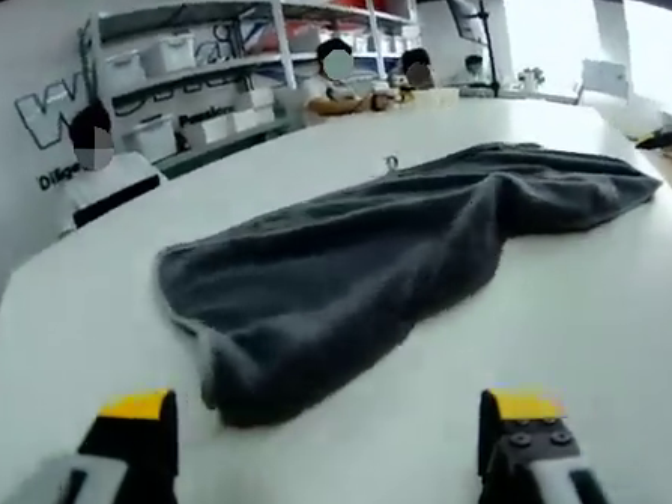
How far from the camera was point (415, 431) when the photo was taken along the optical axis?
143 mm

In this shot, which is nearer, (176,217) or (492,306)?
(492,306)

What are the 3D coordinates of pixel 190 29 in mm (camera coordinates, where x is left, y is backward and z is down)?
(1305, -2081, -1968)

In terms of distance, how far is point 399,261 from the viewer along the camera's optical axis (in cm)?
24.3

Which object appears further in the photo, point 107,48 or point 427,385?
point 107,48

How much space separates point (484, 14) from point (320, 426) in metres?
2.626

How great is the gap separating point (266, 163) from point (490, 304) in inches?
26.79

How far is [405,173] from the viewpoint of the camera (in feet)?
1.499

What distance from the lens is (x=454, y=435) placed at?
13.5 centimetres

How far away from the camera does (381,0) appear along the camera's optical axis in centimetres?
408.6

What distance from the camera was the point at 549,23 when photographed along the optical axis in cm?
367.5

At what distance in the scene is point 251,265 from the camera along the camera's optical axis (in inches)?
11.88

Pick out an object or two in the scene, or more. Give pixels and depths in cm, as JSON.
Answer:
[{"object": "rumpled towel", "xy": [381, 256], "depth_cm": 26.1}]

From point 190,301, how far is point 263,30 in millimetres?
3317

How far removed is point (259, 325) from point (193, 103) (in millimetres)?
2629

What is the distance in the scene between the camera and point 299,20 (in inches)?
115.01

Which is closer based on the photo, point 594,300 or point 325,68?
point 594,300

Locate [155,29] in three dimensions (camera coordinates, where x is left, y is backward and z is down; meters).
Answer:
(1.485, -1.796, -1.811)
